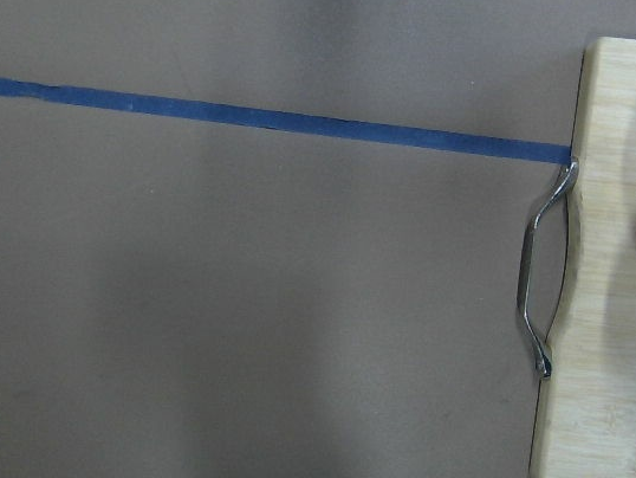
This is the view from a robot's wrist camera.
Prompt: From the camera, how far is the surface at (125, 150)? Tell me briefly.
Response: Around 30.6 centimeters.

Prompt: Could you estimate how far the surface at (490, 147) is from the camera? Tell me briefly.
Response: Estimated at 29.5 centimeters.

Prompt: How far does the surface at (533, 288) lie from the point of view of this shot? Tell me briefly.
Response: Looks like 29.9 centimeters.

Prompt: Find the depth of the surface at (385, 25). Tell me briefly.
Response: 29.3 centimeters or so.

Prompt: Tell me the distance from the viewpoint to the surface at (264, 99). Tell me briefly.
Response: Somewhere near 30.0 centimeters.

